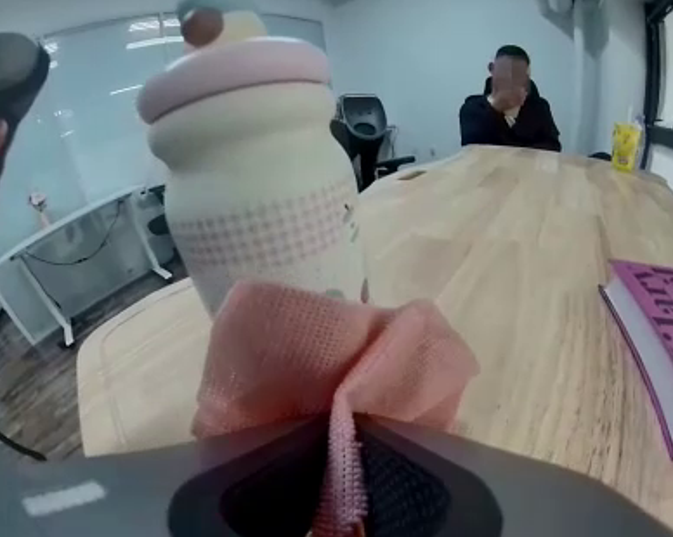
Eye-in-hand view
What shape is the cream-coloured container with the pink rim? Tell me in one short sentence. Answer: It is roughly cylindrical, with rounded sides.
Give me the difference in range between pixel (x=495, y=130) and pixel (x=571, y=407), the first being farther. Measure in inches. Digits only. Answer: 38.8
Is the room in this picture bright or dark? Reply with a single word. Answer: Bright
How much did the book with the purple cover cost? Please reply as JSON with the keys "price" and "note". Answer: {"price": null, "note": "The photo doesn't show what the book cost, so I can't tell."}
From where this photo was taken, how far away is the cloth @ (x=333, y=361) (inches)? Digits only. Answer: 4.2
